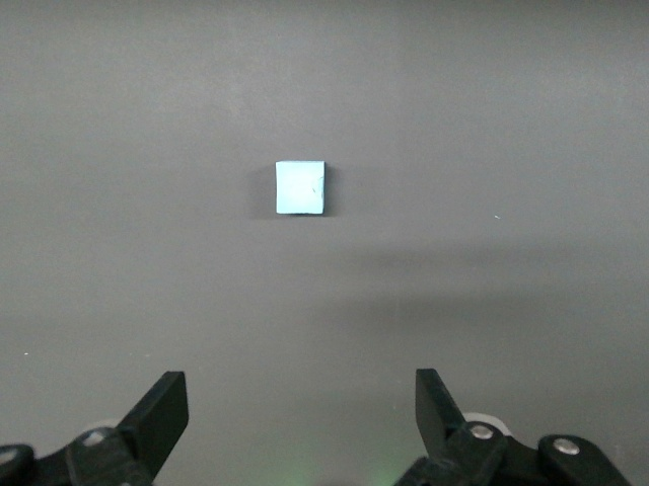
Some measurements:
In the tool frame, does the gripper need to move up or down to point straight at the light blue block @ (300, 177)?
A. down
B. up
B.
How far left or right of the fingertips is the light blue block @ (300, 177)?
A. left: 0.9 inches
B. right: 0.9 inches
A.
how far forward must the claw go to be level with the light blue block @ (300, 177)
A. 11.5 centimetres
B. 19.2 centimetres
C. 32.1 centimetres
C.
